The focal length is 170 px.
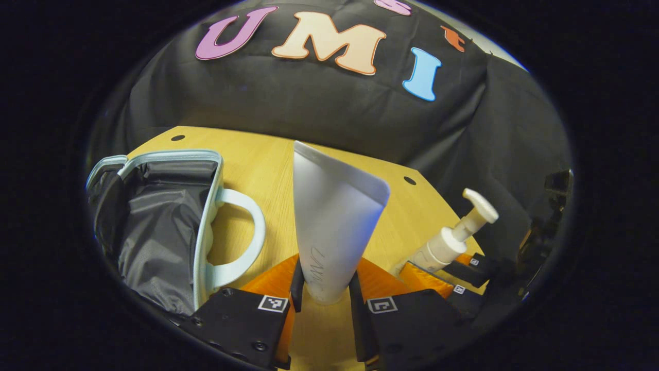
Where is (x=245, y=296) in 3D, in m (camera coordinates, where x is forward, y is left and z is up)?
(0.060, 0.043, -0.064)

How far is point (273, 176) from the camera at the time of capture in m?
0.35

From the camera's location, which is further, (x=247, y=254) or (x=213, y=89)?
(x=213, y=89)

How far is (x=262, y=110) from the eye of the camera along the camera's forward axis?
1.539ft

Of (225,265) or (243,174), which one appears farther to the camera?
(243,174)

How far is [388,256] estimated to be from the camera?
0.23 metres

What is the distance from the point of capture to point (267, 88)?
0.41 metres

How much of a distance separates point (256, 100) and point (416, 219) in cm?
62.2

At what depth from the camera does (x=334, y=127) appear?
21.47 inches

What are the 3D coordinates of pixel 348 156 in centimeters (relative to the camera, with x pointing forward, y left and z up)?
(58.0, -7.4, 13.0)

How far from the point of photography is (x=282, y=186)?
1.076 ft

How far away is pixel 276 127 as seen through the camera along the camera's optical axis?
0.52 m

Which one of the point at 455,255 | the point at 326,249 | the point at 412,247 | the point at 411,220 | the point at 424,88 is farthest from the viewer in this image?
the point at 424,88

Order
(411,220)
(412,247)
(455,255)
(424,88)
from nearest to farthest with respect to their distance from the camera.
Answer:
(455,255) → (412,247) → (411,220) → (424,88)

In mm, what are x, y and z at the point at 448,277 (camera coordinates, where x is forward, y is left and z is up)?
(181, -203, -172)

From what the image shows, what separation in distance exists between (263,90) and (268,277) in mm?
566

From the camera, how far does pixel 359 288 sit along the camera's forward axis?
0.273ft

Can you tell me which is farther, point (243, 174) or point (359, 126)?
point (359, 126)

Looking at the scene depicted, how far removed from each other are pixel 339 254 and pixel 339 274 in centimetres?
2.4

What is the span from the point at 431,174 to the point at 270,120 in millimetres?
772

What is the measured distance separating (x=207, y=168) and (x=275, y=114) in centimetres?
35.8

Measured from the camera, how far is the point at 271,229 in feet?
0.74

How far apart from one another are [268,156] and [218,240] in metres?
0.30
